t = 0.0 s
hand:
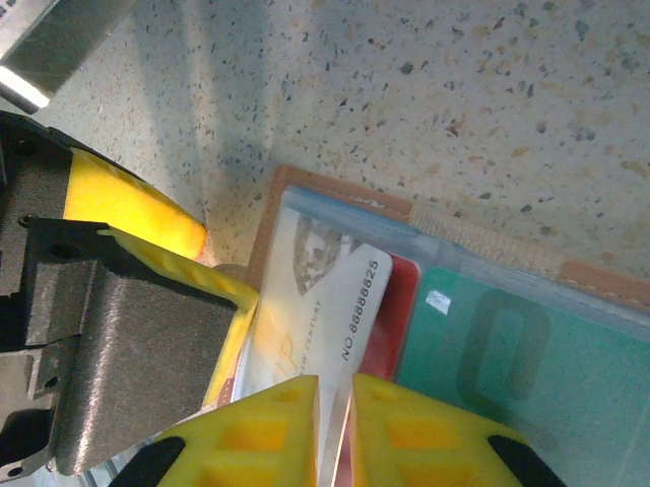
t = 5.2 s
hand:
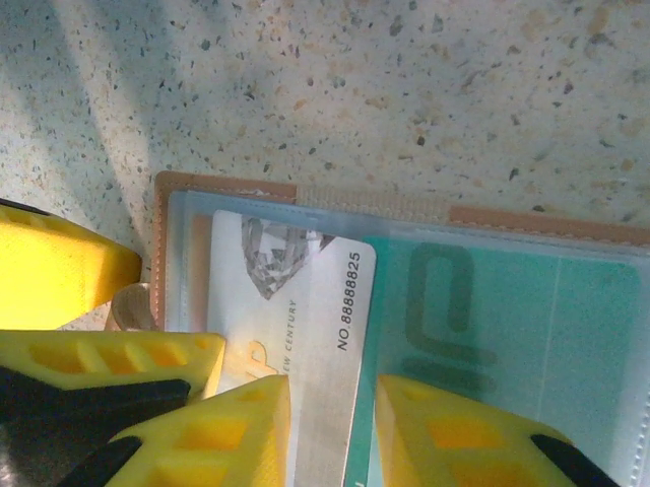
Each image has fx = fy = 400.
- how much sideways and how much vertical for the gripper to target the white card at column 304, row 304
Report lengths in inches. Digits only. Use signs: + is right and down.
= (-0.3, -0.5)
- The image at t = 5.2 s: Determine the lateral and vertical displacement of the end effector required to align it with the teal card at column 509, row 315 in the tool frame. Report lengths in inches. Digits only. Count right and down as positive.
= (1.4, -1.0)
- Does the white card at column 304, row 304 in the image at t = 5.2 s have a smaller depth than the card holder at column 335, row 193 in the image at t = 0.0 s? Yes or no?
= yes
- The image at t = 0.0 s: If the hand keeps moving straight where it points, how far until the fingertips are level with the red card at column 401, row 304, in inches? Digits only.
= 0.8
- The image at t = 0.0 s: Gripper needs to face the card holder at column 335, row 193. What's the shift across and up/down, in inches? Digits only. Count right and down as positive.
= (0.1, -1.2)
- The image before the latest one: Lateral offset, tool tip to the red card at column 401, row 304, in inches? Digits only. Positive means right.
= 0.7
